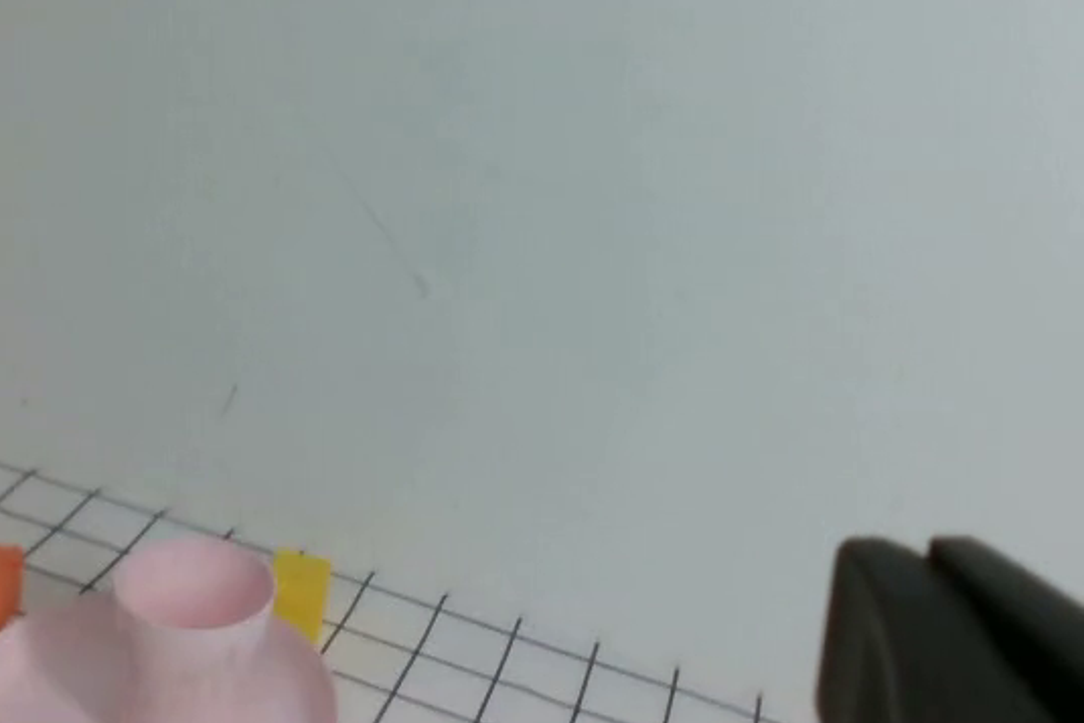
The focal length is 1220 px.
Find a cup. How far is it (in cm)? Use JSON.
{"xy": [197, 602], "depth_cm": 59.2}
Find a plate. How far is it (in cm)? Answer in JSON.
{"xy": [41, 697], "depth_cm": 59.5}
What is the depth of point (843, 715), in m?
0.11
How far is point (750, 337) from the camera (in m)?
0.62
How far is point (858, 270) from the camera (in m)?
0.59
